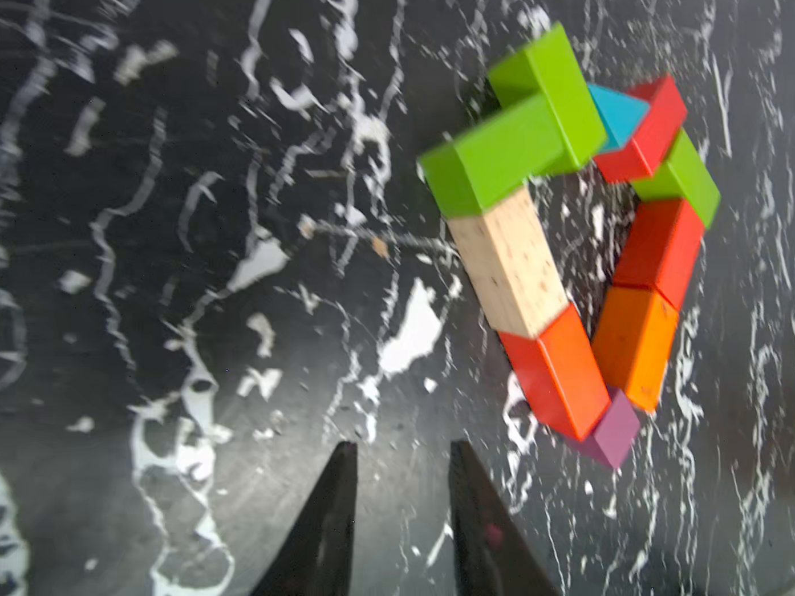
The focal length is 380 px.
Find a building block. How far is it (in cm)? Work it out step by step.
Pixel: (641, 337)
Edge pixels: (620, 389), (646, 289)
Apparent size = sqrt((646 - 620)^2 + (389 - 289)^2) = 103 px
Physical size ≈ 5.6 cm
Depth = focal length * physical size / apparent size = 380 * 5.6 / 103 = 20.7 cm
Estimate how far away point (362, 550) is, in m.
0.162
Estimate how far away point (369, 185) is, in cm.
16.6
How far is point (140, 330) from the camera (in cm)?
12.6
